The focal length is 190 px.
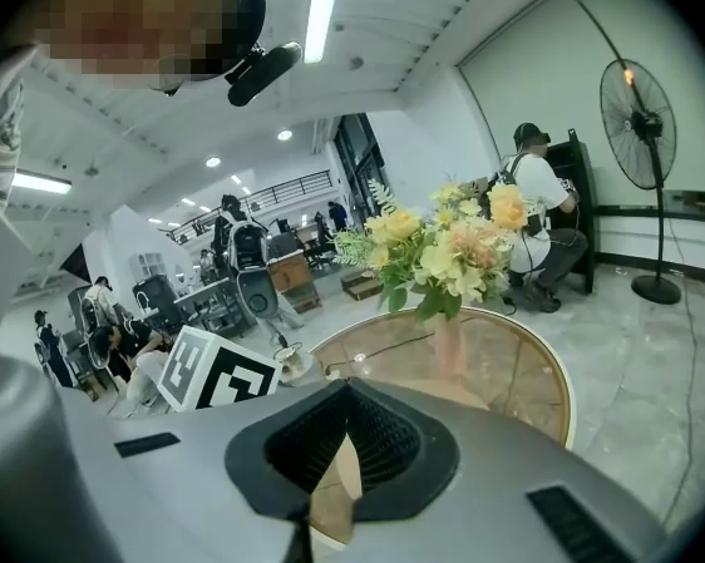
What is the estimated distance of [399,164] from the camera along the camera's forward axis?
3.417m

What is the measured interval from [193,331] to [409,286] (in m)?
0.233

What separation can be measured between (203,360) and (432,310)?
0.234 m

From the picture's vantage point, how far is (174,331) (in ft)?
7.618

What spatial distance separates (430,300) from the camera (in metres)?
0.218

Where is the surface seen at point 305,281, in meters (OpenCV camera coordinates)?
(-0.577, -0.001, 2.274)

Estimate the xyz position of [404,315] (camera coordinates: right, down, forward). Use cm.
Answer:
(17.3, 11.2, 61.1)

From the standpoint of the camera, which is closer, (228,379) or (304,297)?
(228,379)

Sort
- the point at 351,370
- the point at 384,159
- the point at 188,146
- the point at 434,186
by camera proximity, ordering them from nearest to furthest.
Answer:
the point at 351,370 → the point at 188,146 → the point at 434,186 → the point at 384,159

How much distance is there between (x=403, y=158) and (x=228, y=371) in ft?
13.407

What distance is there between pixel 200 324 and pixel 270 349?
61.44 inches

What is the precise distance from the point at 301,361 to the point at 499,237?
25.9cm

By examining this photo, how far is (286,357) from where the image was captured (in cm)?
21.8

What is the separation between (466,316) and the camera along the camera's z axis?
1.623 ft

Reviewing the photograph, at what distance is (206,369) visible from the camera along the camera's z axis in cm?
10.9

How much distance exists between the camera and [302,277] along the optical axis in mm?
2257

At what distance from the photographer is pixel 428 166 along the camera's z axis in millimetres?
2774

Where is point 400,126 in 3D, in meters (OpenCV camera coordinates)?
(0.899, -2.826, 2.845)

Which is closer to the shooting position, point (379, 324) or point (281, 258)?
point (379, 324)

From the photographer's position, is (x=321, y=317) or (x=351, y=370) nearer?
(x=351, y=370)

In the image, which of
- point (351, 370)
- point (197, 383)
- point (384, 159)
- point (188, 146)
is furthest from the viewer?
point (384, 159)

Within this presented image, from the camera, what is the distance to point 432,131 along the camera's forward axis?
2.333m

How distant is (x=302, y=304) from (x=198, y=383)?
7.868 ft
